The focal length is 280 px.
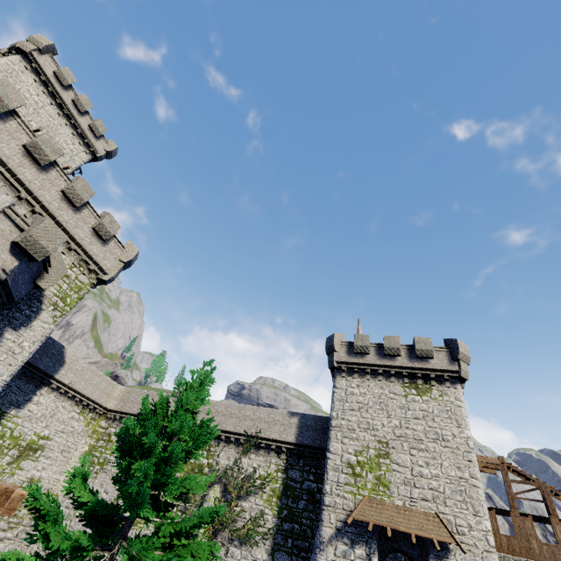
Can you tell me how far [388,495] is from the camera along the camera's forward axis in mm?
18359

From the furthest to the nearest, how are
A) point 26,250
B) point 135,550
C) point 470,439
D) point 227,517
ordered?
point 227,517
point 470,439
point 26,250
point 135,550

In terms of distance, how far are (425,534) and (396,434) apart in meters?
5.57

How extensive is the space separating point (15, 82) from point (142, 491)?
37.1 meters

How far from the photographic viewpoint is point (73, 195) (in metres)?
19.4

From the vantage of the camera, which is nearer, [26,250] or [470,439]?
[26,250]

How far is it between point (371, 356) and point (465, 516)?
11.4 m

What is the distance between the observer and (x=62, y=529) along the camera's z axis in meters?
5.66

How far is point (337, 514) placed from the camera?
60.2 feet

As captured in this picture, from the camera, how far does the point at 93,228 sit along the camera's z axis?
2100 cm

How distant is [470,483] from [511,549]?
423cm

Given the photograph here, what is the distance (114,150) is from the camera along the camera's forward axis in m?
34.6

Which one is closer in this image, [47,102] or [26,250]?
[26,250]

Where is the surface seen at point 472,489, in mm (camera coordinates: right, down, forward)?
(12024, 13124, 17609)

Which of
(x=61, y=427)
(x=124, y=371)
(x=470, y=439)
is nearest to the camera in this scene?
(x=470, y=439)

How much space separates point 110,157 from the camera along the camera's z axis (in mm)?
34750

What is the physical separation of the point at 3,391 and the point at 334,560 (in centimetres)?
2759

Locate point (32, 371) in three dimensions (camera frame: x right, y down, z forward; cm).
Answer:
(-2155, 789, 2441)

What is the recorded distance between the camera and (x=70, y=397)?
27766 mm

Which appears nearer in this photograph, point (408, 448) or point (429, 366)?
point (408, 448)

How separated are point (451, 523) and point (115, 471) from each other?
28.1m

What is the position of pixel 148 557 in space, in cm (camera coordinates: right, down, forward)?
(-281, 591, 598)

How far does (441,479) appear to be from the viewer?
18.3 m
